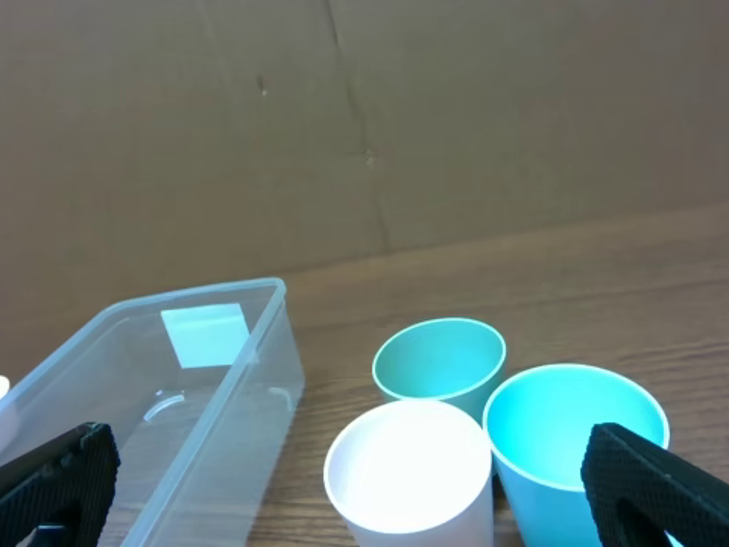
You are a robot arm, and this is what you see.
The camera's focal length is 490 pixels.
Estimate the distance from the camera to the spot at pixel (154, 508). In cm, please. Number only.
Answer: 21.6
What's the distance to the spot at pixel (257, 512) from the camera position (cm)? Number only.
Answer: 32.2
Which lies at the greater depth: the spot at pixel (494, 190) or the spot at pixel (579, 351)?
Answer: spot at pixel (494, 190)
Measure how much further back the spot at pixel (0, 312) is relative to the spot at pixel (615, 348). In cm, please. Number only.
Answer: 40.9
